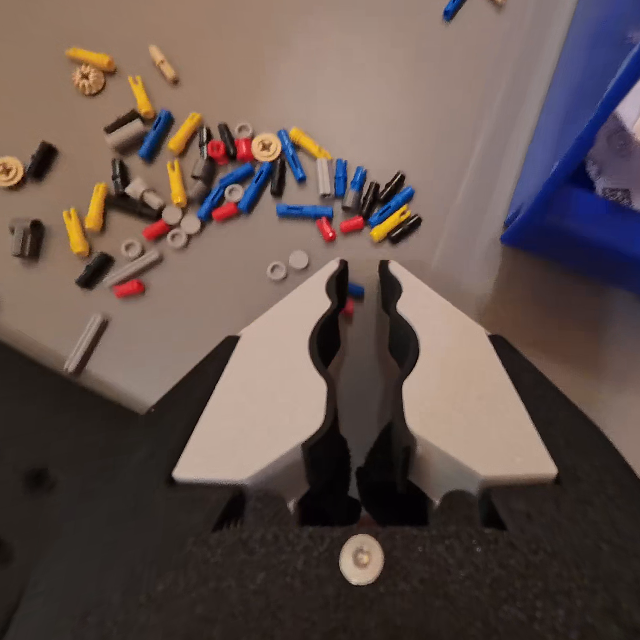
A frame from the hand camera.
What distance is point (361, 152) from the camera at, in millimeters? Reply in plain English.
Looking through the camera, point (361, 152) is about 163mm away.
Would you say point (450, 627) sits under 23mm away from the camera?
no
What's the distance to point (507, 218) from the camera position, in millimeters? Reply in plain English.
The camera sees point (507, 218) at a depth of 148mm.
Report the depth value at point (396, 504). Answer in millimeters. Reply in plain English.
Point (396, 504) sits 145mm from the camera.
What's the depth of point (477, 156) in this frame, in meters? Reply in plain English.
In camera coordinates, point (477, 156) has a depth of 0.158m.
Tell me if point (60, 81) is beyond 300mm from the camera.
no
